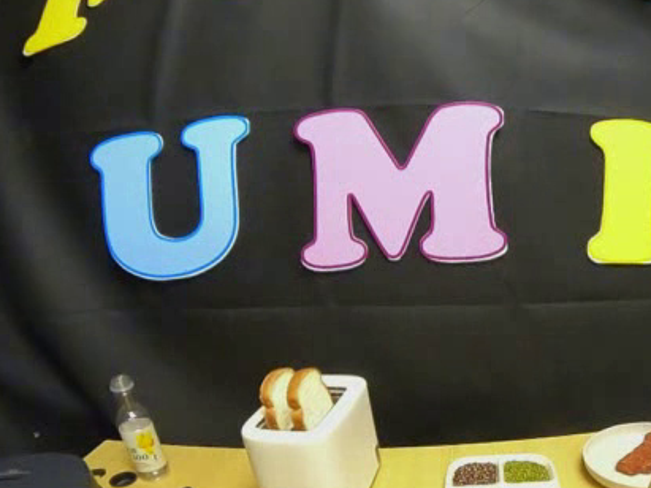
- Which object, pixel (523, 216) or pixel (430, 479), has more distance to the camera?
- Pixel (523, 216)
- Please report the distance between the lens and pixel (285, 357). Answer in cm.
- ~89.9 cm
- Does pixel (583, 241) lie beyond 200 cm of the camera? Yes or no?
- No
- What's the camera's distance to pixel (312, 168)? Answer in cm.
- ~87.0 cm
- How far is pixel (201, 127) from me, looking through this camera? Answer in cm.
- ~88.0 cm
- distance from camera to pixel (401, 198)? Answer in cm.
- ~86.3 cm
